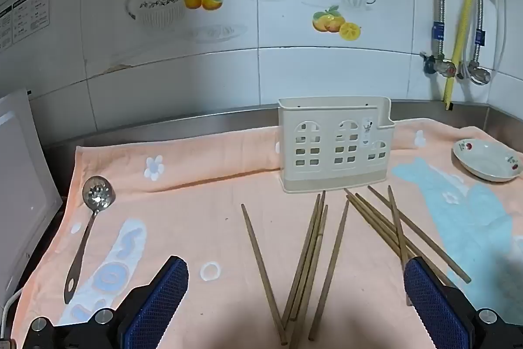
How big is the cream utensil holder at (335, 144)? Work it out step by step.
True size ≈ 15.4 cm
Edge pixels: (334, 96), (338, 189)
Size in the image = sqrt((338 - 334)^2 + (189 - 96)^2) = 93 px
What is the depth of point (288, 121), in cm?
37.7
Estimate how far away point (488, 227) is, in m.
0.346
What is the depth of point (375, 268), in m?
0.299
